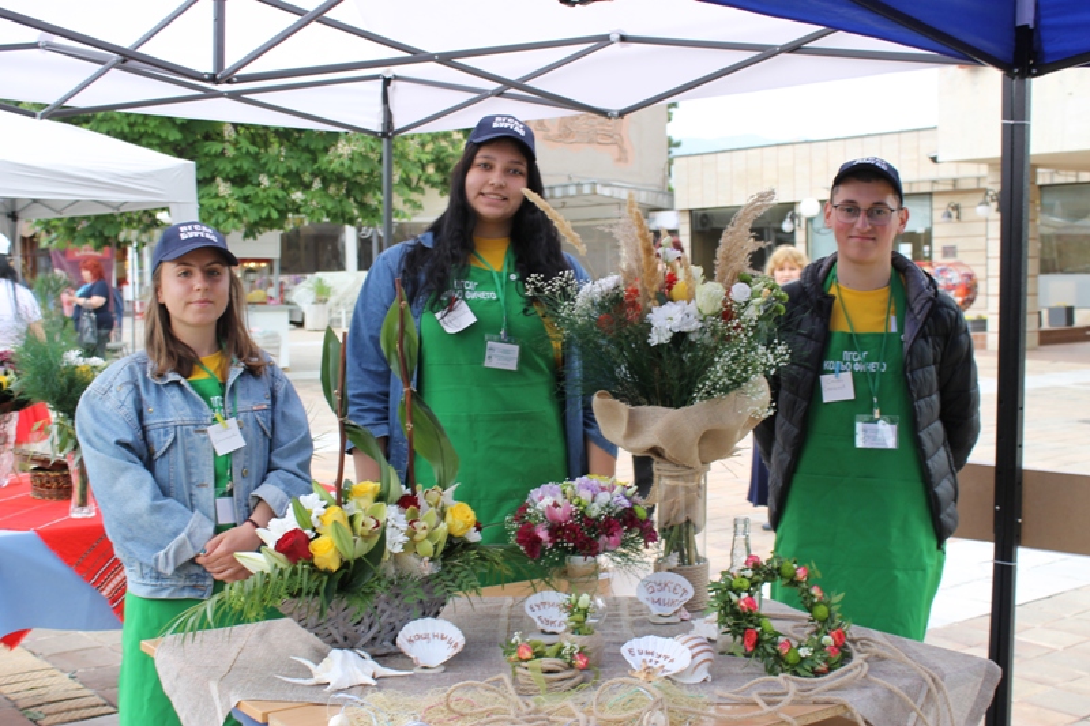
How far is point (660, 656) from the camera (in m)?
1.582
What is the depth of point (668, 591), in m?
1.883
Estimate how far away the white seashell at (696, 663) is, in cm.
160.0
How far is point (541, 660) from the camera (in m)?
1.538
